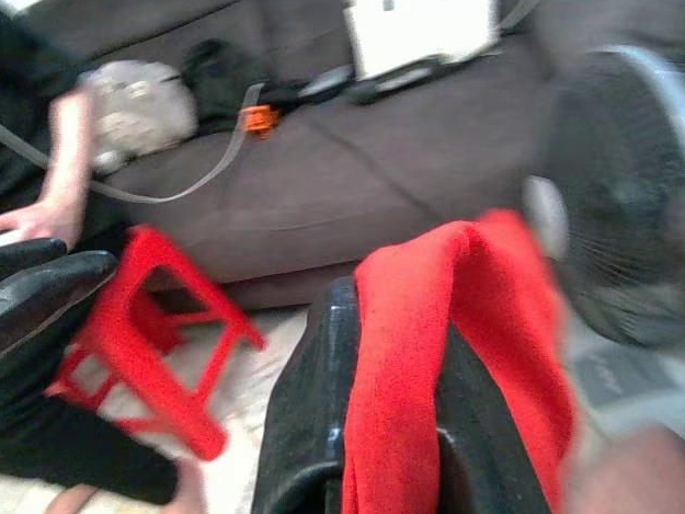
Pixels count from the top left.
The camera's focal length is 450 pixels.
* **the spot at pixel (556,214) z-depth (cm):** 50.5
* **measured depth of the spot at pixel (472,20) (cm):** 90.3
* **distance from camera to the spot at pixel (536,193) (cm):** 54.3
